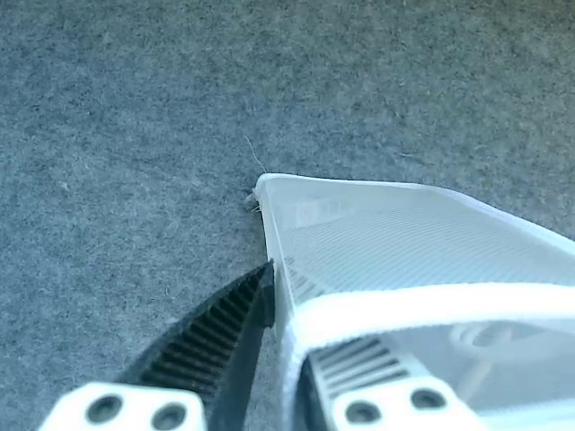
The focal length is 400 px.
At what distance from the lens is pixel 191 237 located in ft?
0.920

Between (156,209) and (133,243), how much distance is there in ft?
0.091

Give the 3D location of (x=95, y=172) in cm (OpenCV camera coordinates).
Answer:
(-13.4, -2.9, 28.2)

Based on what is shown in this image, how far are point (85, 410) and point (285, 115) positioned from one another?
24.9cm

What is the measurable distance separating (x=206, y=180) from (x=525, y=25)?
0.270 metres

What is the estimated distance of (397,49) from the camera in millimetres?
303

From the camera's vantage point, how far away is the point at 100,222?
279 millimetres

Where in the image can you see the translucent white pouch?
[405, 241]

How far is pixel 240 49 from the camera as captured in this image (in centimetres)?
29.8

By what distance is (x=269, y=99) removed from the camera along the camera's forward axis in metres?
0.294

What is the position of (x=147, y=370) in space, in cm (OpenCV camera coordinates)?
(-2.9, 3.2, 8.4)

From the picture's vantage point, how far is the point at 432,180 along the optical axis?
0.293 metres

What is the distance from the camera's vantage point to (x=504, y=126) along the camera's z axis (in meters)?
0.301

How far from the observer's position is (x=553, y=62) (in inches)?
12.18

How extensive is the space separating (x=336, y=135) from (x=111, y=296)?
191mm
